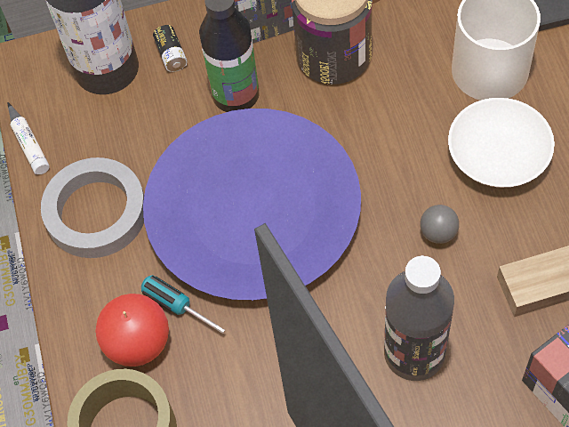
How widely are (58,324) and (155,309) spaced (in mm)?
124

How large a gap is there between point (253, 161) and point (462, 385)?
336mm

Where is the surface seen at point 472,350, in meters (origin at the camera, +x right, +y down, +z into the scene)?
(0.188, 0.137, 1.152)

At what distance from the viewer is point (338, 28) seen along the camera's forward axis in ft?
4.00

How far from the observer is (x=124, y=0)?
1.77 metres

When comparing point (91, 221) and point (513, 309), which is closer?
point (513, 309)

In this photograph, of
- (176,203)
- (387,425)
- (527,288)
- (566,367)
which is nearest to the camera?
(387,425)

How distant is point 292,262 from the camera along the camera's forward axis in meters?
1.20

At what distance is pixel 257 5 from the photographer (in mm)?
1293

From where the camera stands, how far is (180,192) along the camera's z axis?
124.8 cm

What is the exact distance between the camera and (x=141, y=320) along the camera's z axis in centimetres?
111.9

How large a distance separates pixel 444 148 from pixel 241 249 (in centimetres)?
25.2

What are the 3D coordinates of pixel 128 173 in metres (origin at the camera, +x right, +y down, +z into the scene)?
(-0.169, -0.043, 1.246)

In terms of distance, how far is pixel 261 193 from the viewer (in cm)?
124.8

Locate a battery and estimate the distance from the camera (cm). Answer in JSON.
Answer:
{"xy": [170, 48], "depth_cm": 132.1}

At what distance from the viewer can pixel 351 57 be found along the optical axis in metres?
1.27

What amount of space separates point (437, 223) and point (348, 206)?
9.9 centimetres

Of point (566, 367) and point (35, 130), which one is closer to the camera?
point (566, 367)
